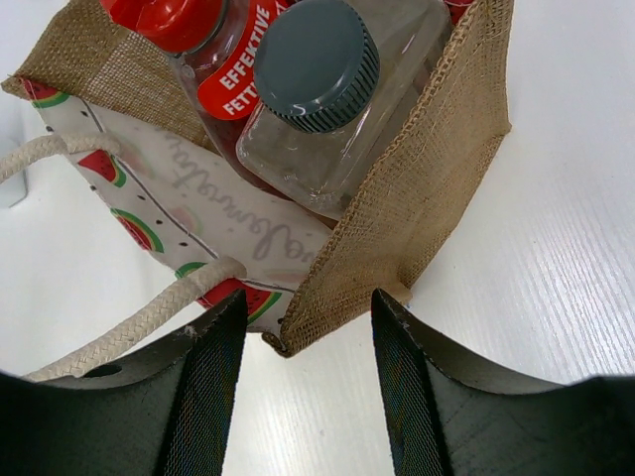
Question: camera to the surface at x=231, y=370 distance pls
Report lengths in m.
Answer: around 0.117 m

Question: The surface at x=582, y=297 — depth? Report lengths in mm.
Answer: around 228 mm

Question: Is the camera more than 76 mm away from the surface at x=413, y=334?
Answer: yes

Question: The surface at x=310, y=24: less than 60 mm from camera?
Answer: no

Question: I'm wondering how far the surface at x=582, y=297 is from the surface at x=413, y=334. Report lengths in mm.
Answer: around 187 mm

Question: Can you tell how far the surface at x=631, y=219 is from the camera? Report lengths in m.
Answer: around 0.223 m

